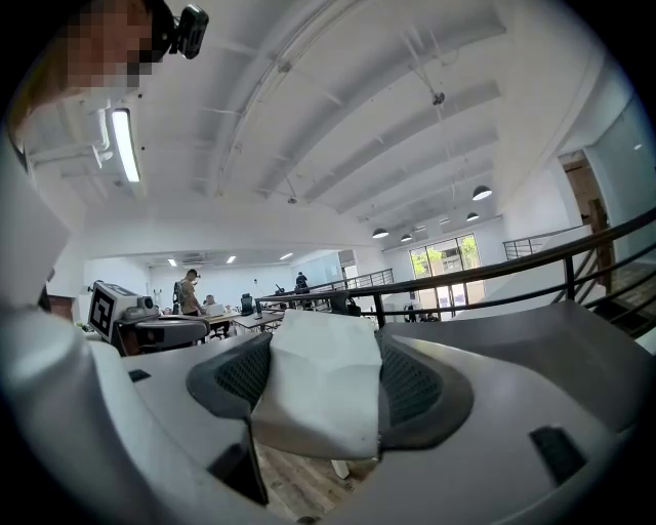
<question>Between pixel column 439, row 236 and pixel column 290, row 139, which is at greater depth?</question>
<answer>Pixel column 439, row 236</answer>
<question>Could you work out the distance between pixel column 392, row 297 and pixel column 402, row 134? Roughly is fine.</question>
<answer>About 7.4 meters</answer>
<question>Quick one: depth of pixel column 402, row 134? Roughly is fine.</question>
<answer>About 2.6 meters</answer>
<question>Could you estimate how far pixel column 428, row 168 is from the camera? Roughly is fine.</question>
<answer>About 3.6 meters</answer>
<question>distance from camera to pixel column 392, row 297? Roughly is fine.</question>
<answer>About 8.0 meters</answer>
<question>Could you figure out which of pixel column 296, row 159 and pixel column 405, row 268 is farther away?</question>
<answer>Pixel column 405, row 268</answer>
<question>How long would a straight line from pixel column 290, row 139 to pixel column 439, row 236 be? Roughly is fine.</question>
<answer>About 6.8 meters</answer>
